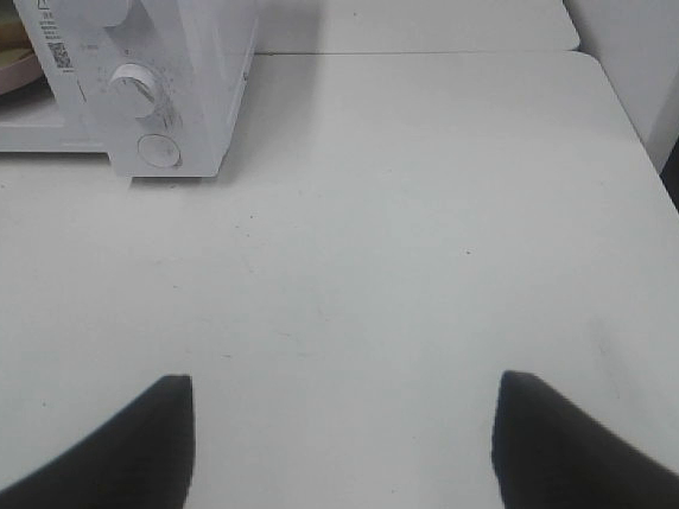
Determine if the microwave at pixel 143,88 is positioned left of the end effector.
Yes
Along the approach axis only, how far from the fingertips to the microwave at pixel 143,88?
The microwave at pixel 143,88 is 14.5 in ahead.
